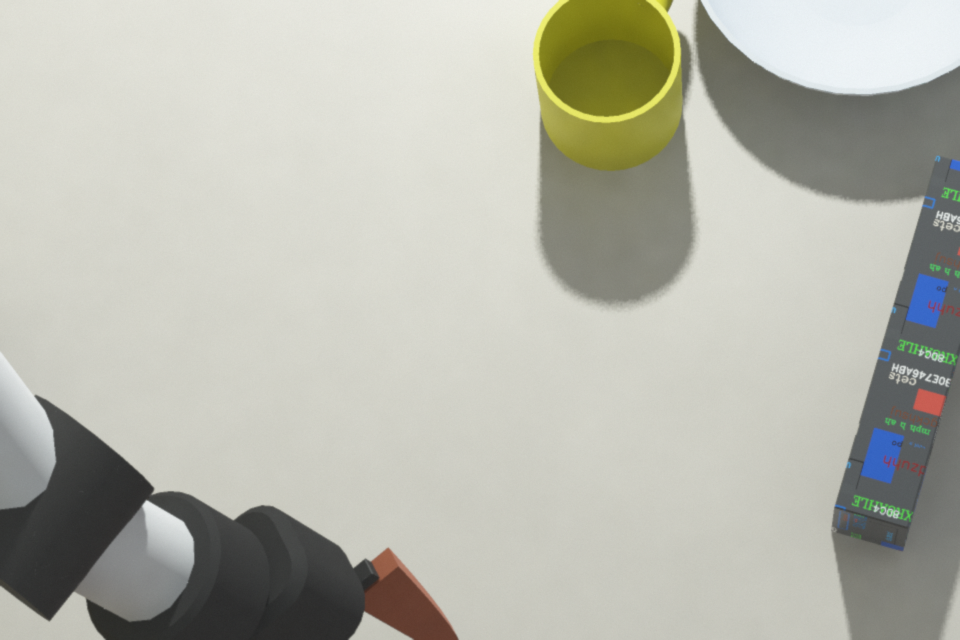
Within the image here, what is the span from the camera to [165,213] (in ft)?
6.137

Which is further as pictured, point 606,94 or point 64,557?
point 606,94

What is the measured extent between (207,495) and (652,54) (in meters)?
0.328

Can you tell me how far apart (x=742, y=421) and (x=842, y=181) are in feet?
0.455

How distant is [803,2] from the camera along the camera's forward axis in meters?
1.875

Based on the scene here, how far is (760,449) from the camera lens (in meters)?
1.815

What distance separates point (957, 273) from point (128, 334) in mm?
429

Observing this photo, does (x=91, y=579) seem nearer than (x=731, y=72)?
Yes

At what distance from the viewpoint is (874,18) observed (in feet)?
6.134

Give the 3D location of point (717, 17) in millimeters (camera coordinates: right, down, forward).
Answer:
(122, -155, 1828)

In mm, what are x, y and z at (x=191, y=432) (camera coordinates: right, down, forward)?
(-149, 58, 1837)

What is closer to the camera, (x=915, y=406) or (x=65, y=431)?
(x=65, y=431)

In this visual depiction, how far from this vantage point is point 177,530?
145.0 cm

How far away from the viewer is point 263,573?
4.840ft

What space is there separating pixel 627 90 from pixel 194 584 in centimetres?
51.5

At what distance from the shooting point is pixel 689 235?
1848 millimetres

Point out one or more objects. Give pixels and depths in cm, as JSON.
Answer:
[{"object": "box", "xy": [908, 377], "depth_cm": 176.4}]

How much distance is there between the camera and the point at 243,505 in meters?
1.825
